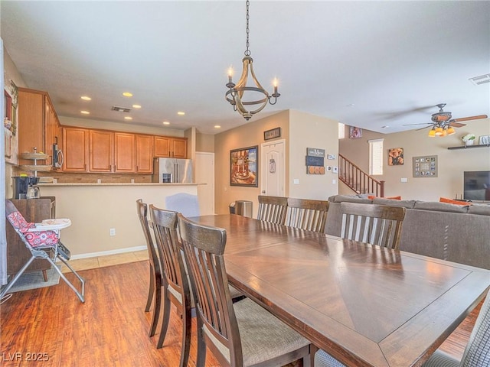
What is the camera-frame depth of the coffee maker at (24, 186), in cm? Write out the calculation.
Opposite edges: (12, 178), (39, 178)
Actual size across the view ≈ 31.0 cm
Size in the image = 39 - 12 = 27 px
Focal length ≈ 240 px
Distance from the camera = focal length × actual size / size in the image = 240 × 31.0 / 27 = 275.6 cm
